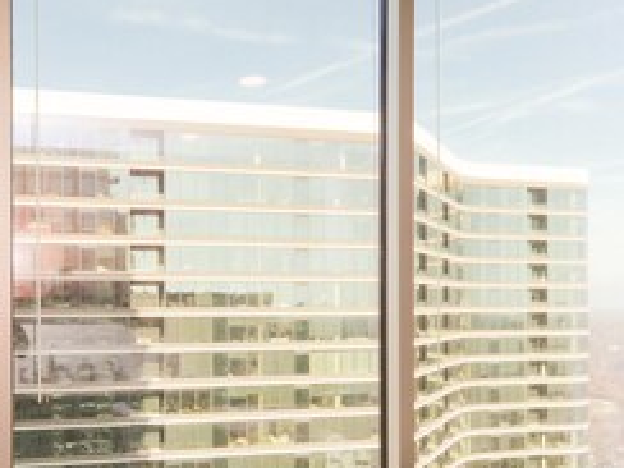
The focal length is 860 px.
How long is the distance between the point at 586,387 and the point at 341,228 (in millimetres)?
1109

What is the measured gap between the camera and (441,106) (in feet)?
9.92

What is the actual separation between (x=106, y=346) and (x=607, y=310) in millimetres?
1840

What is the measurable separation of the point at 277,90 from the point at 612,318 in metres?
1.50

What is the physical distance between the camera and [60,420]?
8.15ft

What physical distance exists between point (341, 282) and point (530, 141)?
86cm

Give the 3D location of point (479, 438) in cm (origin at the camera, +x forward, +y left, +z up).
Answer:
(309, -58, -72)

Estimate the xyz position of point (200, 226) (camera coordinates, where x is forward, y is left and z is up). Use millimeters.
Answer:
(2704, 358, 22)

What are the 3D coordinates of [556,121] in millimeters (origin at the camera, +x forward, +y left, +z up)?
(3241, -843, 388)

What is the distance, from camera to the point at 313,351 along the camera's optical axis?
2845mm

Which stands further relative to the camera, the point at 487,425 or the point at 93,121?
the point at 487,425

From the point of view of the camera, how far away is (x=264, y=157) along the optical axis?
280cm

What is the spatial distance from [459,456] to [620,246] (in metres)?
0.98

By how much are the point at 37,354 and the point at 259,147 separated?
3.17ft

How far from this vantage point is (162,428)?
2.65 metres

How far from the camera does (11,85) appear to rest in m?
2.39

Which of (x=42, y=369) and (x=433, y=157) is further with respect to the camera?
(x=433, y=157)

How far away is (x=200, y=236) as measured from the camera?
8.88ft

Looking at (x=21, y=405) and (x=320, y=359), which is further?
(x=320, y=359)

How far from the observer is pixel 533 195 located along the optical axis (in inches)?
125

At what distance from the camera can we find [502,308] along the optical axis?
3.12 metres
